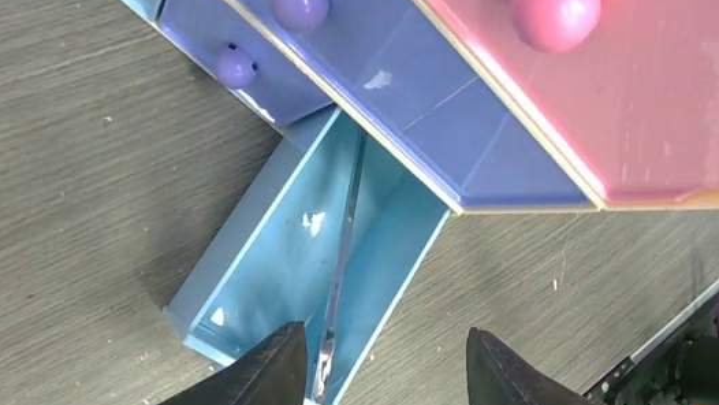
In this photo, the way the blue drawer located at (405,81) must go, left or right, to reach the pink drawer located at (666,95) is right.
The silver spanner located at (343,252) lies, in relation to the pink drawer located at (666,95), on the left side of it in the image.
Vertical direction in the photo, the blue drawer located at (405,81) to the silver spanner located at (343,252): down.
